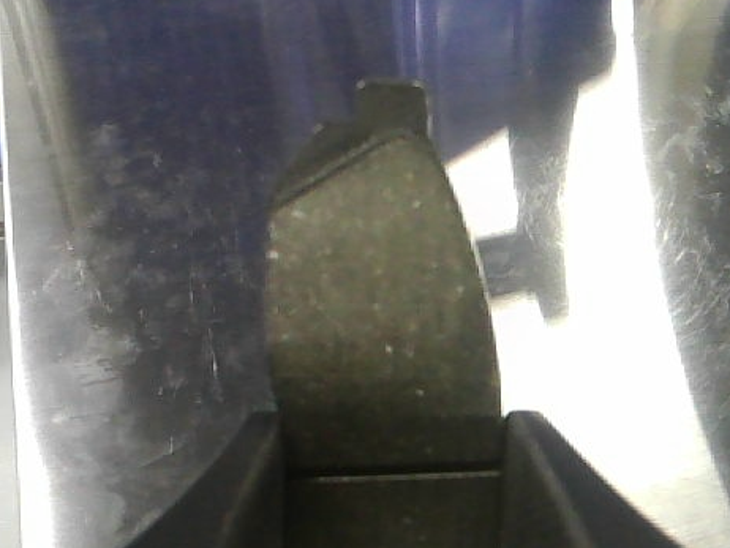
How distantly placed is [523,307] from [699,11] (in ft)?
0.712

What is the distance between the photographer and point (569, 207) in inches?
13.62

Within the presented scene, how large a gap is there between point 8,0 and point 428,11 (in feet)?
0.671

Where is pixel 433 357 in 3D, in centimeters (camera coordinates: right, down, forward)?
(1.0, 1.2, 11.2)

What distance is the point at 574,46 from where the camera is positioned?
39.7 cm

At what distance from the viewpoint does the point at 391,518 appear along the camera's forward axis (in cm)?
11.5

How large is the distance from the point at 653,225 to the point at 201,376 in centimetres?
20.6

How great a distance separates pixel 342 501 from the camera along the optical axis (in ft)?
0.374

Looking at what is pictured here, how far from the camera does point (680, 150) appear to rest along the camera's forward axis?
0.367 m

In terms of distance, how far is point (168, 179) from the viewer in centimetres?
33.6

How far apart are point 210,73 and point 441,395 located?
0.956 feet

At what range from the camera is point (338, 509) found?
0.114m

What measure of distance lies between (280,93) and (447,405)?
0.914 ft

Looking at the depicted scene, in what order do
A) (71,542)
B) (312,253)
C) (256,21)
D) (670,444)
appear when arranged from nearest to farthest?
(312,253)
(71,542)
(670,444)
(256,21)

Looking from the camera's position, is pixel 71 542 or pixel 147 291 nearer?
pixel 71 542

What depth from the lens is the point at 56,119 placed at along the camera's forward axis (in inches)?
13.68

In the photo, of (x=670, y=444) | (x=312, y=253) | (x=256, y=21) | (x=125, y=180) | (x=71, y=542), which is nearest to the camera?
(x=312, y=253)

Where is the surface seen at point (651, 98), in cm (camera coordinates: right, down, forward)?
(14.3, -8.7, 38.3)

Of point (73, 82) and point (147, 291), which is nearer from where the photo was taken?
point (147, 291)

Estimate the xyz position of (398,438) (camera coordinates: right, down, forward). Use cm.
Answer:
(0.5, 2.4, 11.3)

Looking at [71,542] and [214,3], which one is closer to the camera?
[71,542]

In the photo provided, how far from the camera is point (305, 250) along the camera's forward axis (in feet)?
0.364
